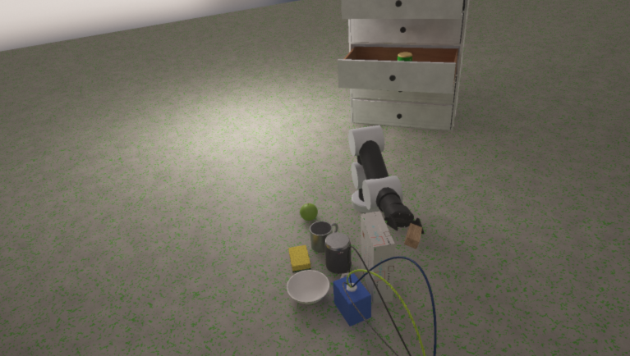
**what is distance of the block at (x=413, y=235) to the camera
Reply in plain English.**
Roughly 1.23 metres.

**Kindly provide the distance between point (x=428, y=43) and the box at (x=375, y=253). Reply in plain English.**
Looks like 1.24 metres.

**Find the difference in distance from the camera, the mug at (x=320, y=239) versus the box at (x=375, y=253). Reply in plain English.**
The gap is 0.28 metres.

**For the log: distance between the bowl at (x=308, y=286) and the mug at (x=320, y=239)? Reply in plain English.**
It's about 0.18 metres.

